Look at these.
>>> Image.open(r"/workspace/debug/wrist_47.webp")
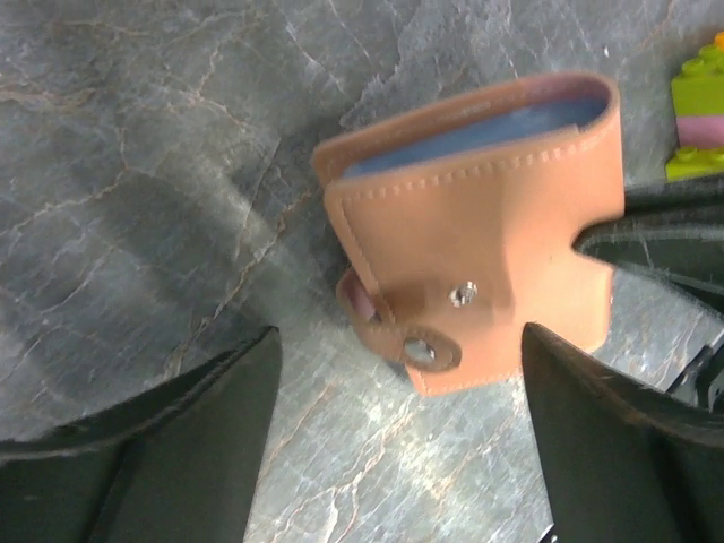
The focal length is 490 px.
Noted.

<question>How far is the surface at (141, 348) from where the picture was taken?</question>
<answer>roughly 137 millimetres</answer>
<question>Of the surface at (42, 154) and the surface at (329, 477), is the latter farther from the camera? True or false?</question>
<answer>true</answer>
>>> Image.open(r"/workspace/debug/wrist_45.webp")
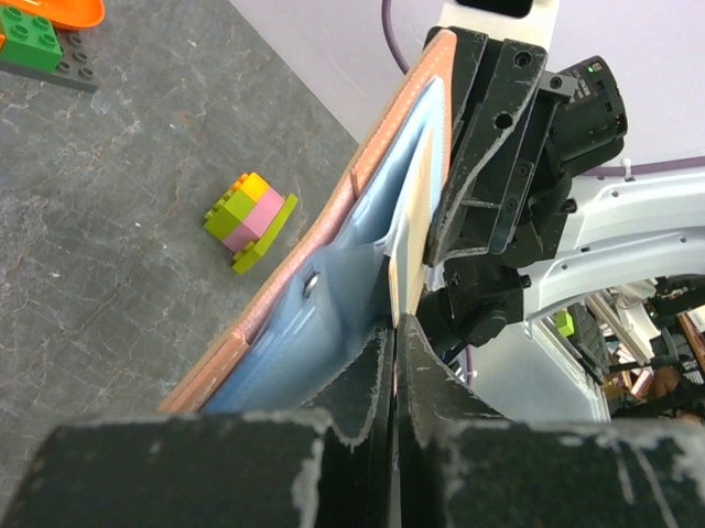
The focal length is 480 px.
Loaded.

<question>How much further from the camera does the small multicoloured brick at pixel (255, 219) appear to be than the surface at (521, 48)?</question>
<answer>roughly 191 millimetres</answer>
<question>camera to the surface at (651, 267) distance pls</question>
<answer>roughly 415 millimetres</answer>
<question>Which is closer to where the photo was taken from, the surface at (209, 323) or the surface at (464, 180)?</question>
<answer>the surface at (464, 180)</answer>
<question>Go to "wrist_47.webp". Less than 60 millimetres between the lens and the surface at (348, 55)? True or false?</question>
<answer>false</answer>
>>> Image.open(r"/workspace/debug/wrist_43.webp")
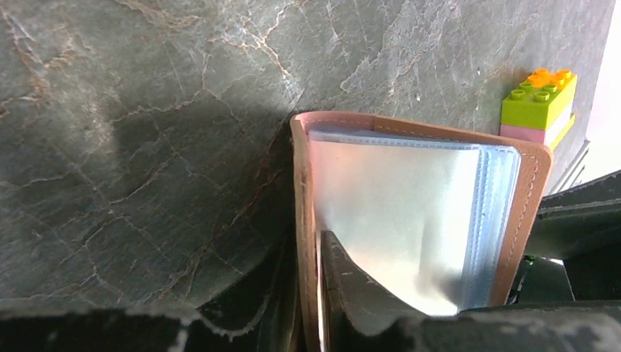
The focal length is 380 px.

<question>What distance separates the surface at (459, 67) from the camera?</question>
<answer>roughly 221 millimetres</answer>
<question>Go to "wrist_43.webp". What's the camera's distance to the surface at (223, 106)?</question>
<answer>roughly 117 millimetres</answer>
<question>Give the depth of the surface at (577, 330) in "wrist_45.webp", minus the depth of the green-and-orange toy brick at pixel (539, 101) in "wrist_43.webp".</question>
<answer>675 millimetres</answer>
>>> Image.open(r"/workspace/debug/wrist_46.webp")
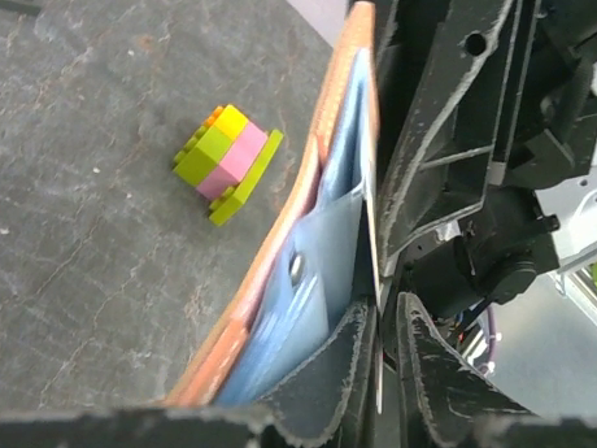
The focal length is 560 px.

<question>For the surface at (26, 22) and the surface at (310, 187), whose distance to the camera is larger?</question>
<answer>the surface at (26, 22)</answer>
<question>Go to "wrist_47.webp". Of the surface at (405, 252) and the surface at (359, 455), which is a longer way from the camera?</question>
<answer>the surface at (359, 455)</answer>
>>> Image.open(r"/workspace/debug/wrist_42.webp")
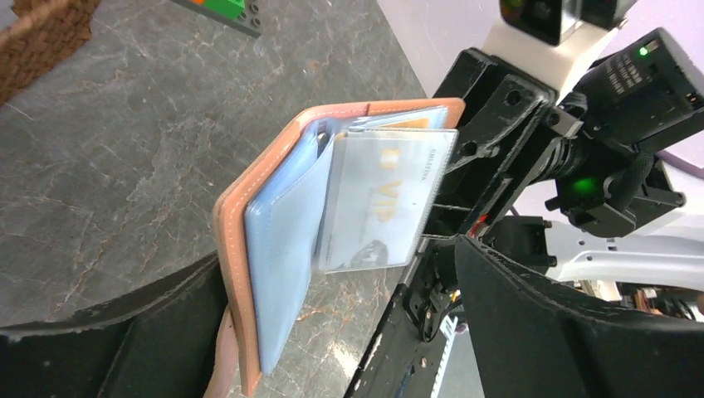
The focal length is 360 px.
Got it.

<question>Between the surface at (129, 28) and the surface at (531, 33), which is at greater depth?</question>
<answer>the surface at (129, 28)</answer>
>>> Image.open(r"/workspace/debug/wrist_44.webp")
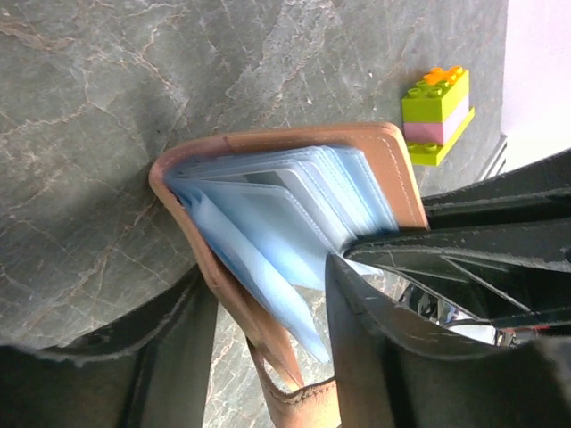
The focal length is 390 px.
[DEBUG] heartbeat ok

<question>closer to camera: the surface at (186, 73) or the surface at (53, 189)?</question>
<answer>the surface at (53, 189)</answer>
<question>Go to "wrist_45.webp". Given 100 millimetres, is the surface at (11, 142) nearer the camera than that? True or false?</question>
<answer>false</answer>
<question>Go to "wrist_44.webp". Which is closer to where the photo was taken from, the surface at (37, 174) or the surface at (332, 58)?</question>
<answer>the surface at (37, 174)</answer>
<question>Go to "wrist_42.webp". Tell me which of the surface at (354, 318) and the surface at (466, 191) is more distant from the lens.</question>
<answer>the surface at (354, 318)</answer>
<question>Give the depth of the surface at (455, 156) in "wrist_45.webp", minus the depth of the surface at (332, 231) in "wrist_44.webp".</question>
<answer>58 millimetres</answer>
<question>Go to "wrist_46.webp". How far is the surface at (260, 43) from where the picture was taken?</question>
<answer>roughly 579 millimetres</answer>
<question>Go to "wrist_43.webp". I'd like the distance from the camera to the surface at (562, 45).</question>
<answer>roughly 362 millimetres</answer>
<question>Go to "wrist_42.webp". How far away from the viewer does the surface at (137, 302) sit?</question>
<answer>roughly 83 millimetres</answer>
